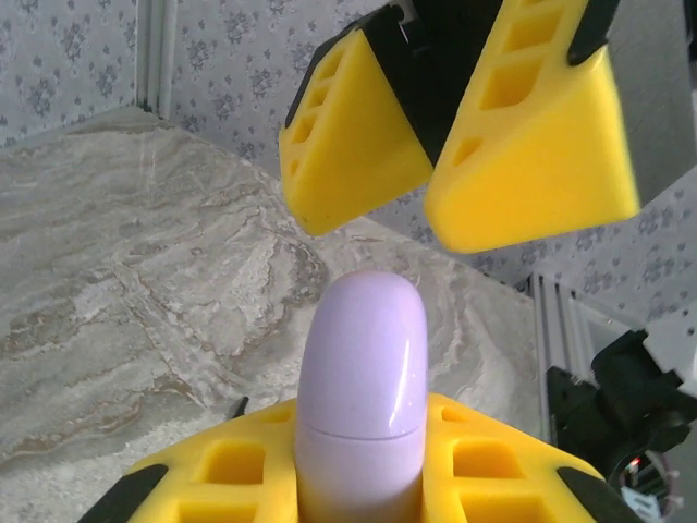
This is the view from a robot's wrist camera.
sensor-to-case near [365, 372] distance (inches):
2.4
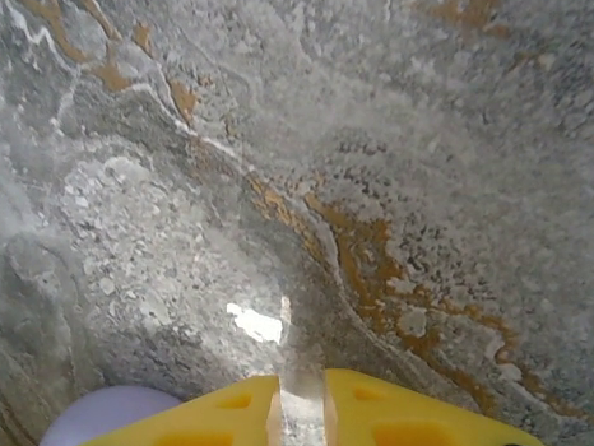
sensor-to-case near [103, 416] distance (inches):
4.0
